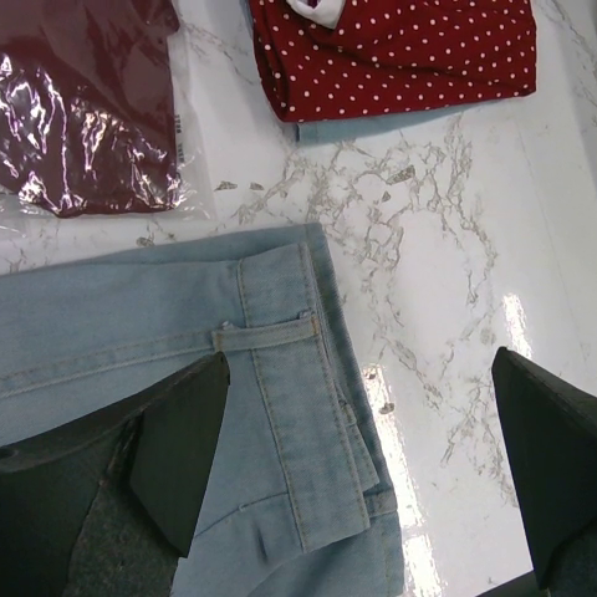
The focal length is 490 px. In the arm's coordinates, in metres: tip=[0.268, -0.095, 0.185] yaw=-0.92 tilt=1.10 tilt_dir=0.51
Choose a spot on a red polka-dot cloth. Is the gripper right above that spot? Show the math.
Red polka-dot cloth: pixel (394, 55)
Going straight down, the gripper lands at: (296, 378)
Offset right in the picture ≈ 0.056 m
Offset up in the picture ≈ 0.210 m
Picture right, in the arm's axes = (cos(yaw), sin(yaw)) = (cos(-0.92), sin(-0.92)) = (0.606, -0.796)
Picture up, in the arm's axes = (-sin(yaw), cos(yaw)) = (0.796, 0.606)
Move = offset right · picture right + offset up · picture up = 0.056 · (0.606, -0.796) + 0.210 · (0.796, 0.606) = (0.201, 0.083) m
New position = tip + move = (0.268, -0.095) + (0.201, 0.083) = (0.469, -0.012) m
Distance to move = √(0.201² + 0.083²) = 0.217 m
Lined up (within 0.02 m)? 0.217 ≥ 0.02, so no
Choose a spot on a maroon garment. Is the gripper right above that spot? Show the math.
Maroon garment: pixel (67, 100)
Going straight down, the gripper lands at: (296, 378)
Offset right in the picture ≈ -0.133 m
Offset up in the picture ≈ 0.151 m
Picture right, in the arm's axes = (cos(yaw), sin(yaw)) = (cos(-0.92), sin(-0.92)) = (0.606, -0.796)
Picture up, in the arm's axes = (-sin(yaw), cos(yaw)) = (0.796, 0.606)
Move = offset right · picture right + offset up · picture up = -0.133 · (0.606, -0.796) + 0.151 · (0.796, 0.606) = (0.040, 0.197) m
New position = tip + move = (0.268, -0.095) + (0.040, 0.197) = (0.308, 0.102) m
Distance to move = √(0.040² + 0.197²) = 0.201 m
Lined up (within 0.02 m)? 0.201 ≥ 0.02, so no
